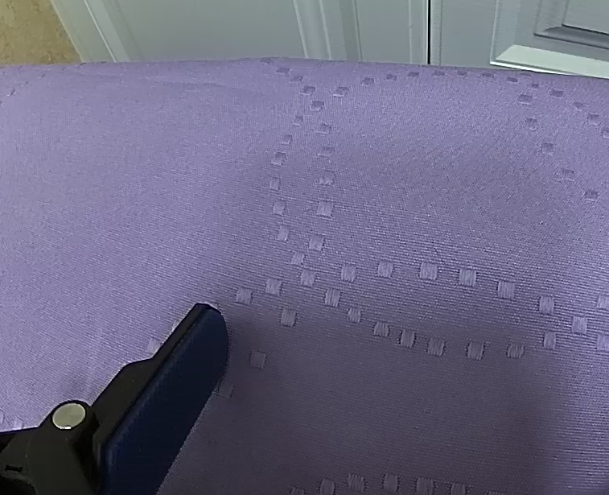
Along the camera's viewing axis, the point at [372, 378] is 0.105 m out.
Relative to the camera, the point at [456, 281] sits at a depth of 0.110 m.
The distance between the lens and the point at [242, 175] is 0.137 m.
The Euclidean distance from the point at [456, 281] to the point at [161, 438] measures 0.073 m.
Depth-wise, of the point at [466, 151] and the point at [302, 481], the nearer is the point at [302, 481].
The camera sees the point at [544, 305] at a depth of 0.103 m.
